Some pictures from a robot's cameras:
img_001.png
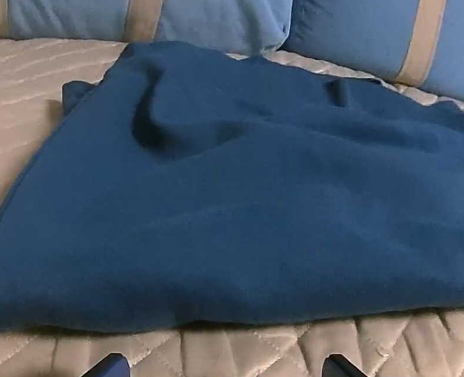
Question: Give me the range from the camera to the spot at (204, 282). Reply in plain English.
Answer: The depth is 16.9 cm.

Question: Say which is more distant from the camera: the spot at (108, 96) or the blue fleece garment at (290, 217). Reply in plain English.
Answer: The farther one is the spot at (108, 96).

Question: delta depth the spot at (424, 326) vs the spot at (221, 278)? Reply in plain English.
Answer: Roughly 4.0 cm farther from the camera.

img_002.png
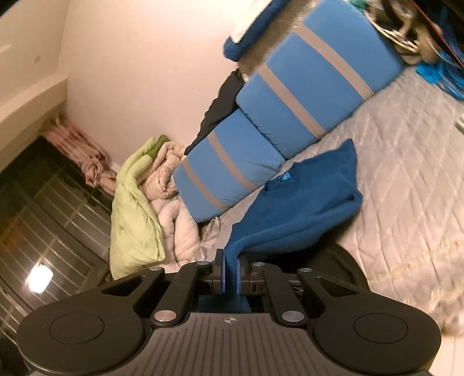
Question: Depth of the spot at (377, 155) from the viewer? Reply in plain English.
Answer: It's about 37.9 cm away.

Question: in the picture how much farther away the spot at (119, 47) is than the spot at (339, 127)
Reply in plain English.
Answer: 40.4 cm more distance.

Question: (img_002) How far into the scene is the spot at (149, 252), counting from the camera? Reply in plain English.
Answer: I'd estimate 89.6 cm.

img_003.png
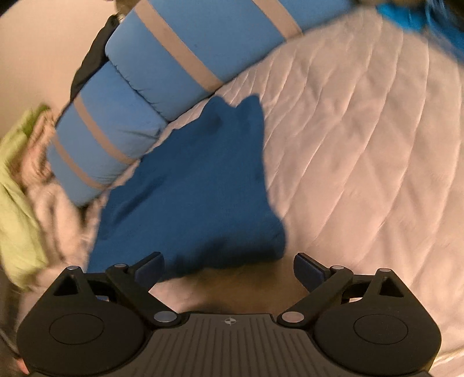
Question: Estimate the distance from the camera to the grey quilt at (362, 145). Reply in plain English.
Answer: 16.9 cm, roughly.

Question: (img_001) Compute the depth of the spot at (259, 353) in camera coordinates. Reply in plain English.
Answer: Roughly 18.1 cm from the viewpoint.

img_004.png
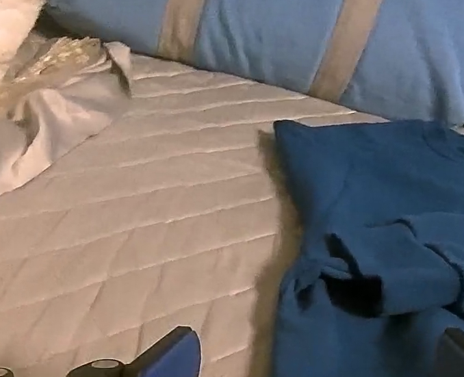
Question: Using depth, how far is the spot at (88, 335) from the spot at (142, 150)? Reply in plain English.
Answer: approx 20.5 cm

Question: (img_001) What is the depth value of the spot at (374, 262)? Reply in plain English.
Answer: It's roughly 19.0 cm from the lens.

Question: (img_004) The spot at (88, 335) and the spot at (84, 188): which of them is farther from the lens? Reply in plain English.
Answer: The spot at (84, 188) sits farther back.

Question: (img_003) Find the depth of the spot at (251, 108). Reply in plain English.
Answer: Depth: 29.9 cm.

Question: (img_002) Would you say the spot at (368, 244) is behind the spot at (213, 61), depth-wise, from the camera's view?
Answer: no

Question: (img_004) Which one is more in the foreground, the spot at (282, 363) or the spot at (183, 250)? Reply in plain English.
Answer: The nearer one is the spot at (282, 363).

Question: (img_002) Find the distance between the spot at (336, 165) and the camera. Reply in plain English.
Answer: I'd say 47.0 cm.

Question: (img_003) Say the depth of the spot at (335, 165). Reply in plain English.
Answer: Depth: 17.8 cm.

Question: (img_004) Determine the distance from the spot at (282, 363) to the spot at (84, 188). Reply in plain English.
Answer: approx 20.7 cm

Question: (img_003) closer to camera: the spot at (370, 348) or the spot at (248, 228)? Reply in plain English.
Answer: The spot at (370, 348).

